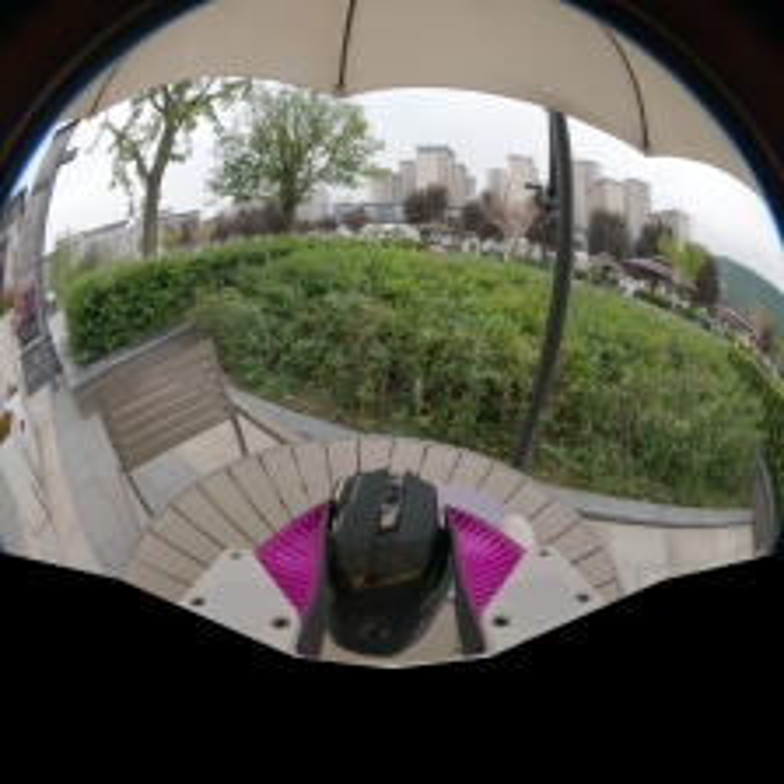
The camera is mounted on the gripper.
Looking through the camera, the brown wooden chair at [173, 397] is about 811 mm away.
